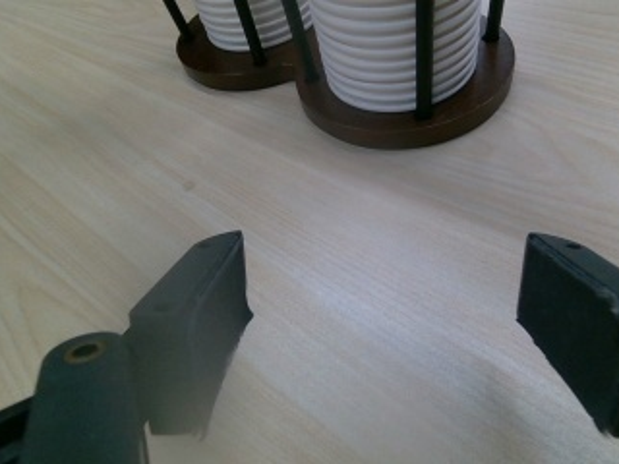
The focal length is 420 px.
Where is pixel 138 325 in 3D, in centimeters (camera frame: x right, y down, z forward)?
(-2.7, 1.5, 6.8)

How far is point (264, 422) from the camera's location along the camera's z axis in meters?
0.13

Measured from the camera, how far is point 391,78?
0.551ft

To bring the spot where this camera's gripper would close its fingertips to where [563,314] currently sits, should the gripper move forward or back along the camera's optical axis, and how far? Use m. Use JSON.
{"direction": "back", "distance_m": 0.034}

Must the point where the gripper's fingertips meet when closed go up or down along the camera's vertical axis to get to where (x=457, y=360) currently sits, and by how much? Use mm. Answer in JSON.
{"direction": "down", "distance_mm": 34}

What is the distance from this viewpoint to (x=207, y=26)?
24.3 centimetres

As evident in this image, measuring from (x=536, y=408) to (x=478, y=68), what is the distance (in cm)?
14.7

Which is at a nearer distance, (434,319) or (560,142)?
(434,319)

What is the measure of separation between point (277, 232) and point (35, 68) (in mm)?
254

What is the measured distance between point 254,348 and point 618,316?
0.367 ft

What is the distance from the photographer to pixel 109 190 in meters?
0.21

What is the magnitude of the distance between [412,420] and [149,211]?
5.70 inches

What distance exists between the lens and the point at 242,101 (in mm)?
233

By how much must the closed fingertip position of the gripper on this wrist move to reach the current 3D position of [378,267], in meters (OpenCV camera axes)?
(0.007, 0.007, 0.043)

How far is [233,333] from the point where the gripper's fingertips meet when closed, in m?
0.04

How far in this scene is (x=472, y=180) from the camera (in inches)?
6.54

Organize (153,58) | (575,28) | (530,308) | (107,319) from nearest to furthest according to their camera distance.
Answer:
(530,308), (107,319), (575,28), (153,58)

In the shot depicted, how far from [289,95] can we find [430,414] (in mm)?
172

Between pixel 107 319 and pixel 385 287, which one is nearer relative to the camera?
pixel 385 287

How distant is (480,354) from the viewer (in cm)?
12.7

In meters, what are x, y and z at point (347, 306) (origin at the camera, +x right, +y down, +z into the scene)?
(0.014, 0.026, 0.148)

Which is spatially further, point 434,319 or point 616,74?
point 616,74

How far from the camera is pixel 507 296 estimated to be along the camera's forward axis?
5.33 inches

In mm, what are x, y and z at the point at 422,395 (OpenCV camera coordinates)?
(34, 50, 125)

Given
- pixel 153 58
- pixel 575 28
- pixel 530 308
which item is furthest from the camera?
pixel 153 58

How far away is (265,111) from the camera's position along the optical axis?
0.22 meters
